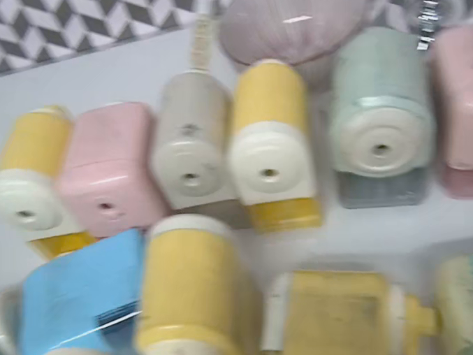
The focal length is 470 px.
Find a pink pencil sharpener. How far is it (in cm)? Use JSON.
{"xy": [107, 191], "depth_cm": 28.3}
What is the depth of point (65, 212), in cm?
29.8
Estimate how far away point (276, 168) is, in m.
0.268
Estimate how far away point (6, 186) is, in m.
0.286
